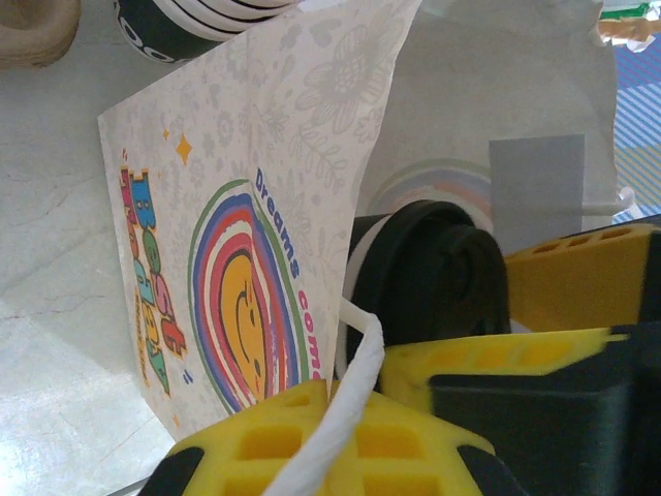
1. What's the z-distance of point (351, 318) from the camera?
0.091 meters
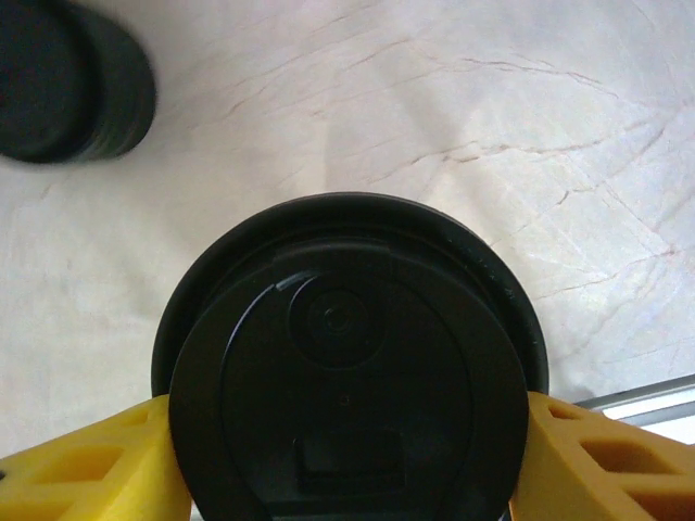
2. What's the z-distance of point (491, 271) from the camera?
0.091 meters
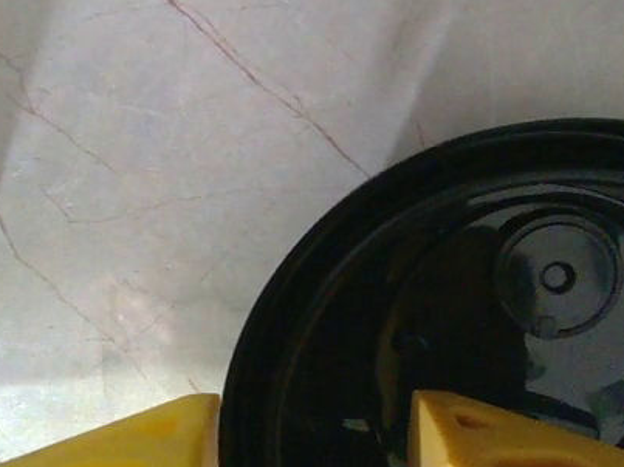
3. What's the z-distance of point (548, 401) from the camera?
0.097 meters
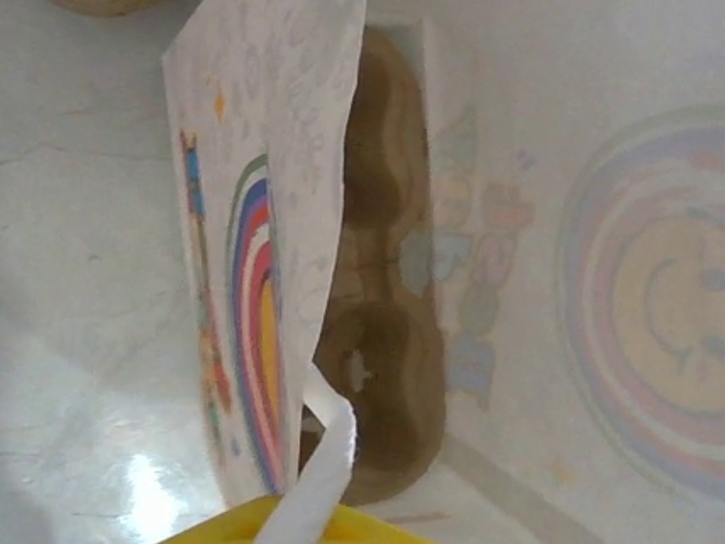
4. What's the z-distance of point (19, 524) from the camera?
0.332 meters
